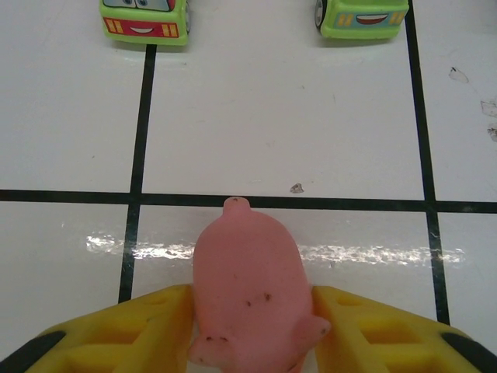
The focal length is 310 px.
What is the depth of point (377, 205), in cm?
10.3
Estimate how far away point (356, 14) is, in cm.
10.4
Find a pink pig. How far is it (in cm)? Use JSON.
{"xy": [259, 326], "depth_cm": 7.0}
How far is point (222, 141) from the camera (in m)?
0.107
